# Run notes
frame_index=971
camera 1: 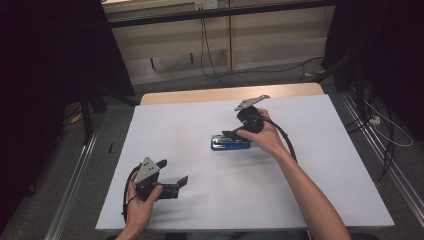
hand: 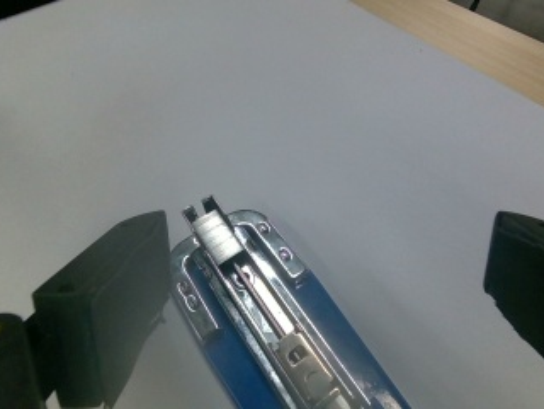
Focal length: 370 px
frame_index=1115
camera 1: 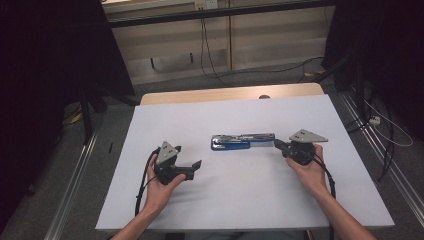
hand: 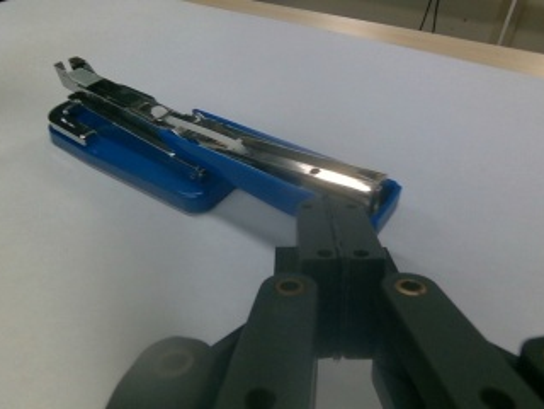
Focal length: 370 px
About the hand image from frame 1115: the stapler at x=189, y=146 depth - 172 millimeters
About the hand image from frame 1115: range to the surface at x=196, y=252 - 166 millimeters
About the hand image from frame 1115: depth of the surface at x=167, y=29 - 365 millimeters
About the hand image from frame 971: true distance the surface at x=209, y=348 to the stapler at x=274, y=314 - 34 millimeters
